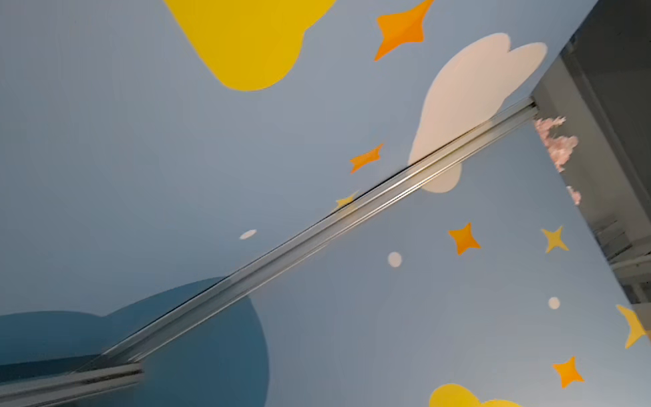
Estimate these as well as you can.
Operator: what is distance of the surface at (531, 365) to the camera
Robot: 74.2 centimetres.
